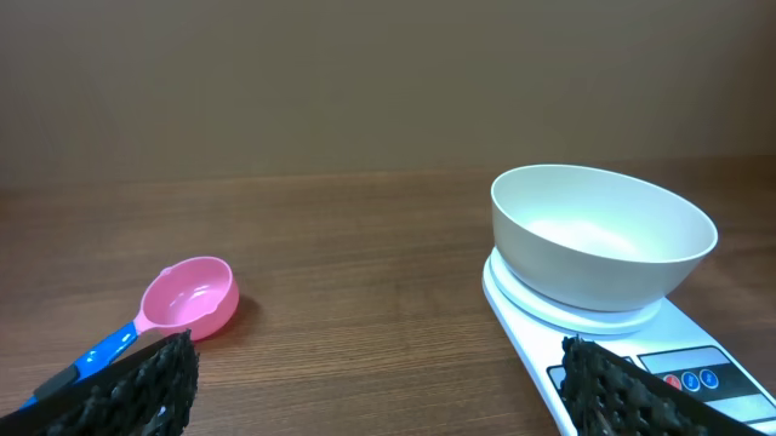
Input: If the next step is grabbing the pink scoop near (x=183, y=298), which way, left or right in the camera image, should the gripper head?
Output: Left
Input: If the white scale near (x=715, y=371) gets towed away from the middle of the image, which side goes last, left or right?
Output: Left
